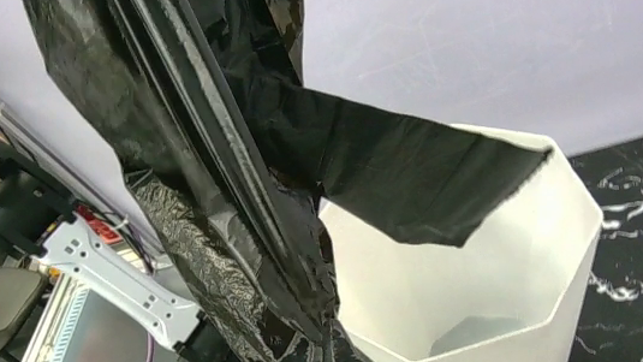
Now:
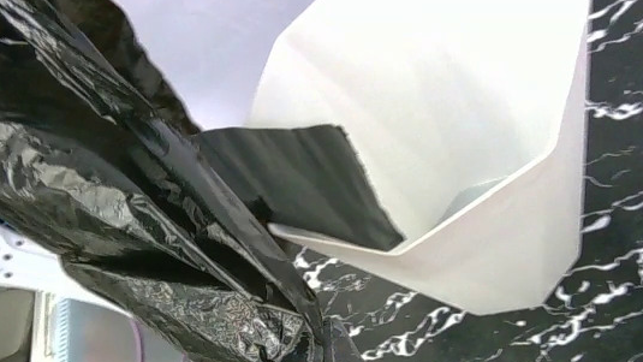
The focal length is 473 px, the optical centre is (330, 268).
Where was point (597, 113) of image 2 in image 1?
[599, 288]
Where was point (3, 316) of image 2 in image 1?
[3, 291]
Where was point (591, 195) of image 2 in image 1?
[578, 355]
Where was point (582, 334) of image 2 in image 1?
out of view
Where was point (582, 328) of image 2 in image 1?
out of view
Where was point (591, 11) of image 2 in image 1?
[613, 203]
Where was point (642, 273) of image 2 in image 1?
out of view
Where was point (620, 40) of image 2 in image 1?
[631, 234]
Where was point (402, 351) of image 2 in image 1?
out of view
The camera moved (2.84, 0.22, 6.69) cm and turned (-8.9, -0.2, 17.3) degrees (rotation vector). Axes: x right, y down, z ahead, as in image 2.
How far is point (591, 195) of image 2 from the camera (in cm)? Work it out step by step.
In image 1: (578, 355)
Lens distortion: small
Without the rotation = (578, 355) rotated by (8.9, 0.2, -17.3) degrees = (583, 204)
Parallax in y = 204 − 195 = 9 px, too small to triangulate
Depth by eye ≈ 47.3 cm
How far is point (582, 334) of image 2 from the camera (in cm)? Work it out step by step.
In image 1: out of view, so can't triangulate
Depth by eye ≈ 44.0 cm
